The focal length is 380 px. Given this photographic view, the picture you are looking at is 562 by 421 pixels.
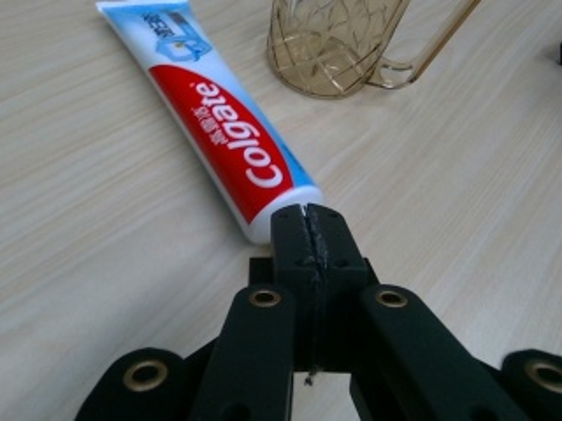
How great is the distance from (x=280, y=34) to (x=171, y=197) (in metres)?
0.116

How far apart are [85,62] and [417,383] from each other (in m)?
0.242

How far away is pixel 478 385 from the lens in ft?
0.169

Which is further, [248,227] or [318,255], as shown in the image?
[248,227]

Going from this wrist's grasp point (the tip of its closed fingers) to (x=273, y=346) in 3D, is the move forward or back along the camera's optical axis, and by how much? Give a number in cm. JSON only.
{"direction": "back", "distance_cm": 5.5}

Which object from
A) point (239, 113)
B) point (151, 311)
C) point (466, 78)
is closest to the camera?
point (151, 311)

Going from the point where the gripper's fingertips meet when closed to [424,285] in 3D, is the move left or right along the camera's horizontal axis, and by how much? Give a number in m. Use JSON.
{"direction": "right", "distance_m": 0.063}

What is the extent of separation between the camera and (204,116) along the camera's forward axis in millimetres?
174

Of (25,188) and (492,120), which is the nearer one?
(25,188)

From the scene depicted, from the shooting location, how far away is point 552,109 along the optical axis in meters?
0.287

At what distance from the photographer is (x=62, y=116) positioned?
7.74 inches

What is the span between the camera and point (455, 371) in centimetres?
5.4

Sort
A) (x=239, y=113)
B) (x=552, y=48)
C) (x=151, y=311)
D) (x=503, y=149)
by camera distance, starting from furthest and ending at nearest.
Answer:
(x=552, y=48) > (x=503, y=149) > (x=239, y=113) > (x=151, y=311)

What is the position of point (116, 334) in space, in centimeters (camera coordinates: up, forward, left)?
(-4.9, 14.8, 6.5)

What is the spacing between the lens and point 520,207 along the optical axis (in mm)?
228

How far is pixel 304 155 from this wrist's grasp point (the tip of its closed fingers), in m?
0.109

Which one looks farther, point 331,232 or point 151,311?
point 151,311

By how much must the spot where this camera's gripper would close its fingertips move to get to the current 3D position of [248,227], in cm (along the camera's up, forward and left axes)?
(0.1, 4.6, 2.0)

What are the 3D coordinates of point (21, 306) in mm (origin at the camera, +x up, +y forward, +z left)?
(-38, 146, 102)

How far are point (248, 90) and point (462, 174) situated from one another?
0.140m

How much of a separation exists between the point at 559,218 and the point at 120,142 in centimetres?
25.5

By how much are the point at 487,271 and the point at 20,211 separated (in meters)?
0.227

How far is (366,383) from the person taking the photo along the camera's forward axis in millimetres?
73

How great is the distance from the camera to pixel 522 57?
1.045 ft

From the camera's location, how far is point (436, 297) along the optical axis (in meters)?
0.185

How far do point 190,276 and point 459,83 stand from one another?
239 millimetres

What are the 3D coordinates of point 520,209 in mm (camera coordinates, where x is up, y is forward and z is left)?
(1, 227, -141)
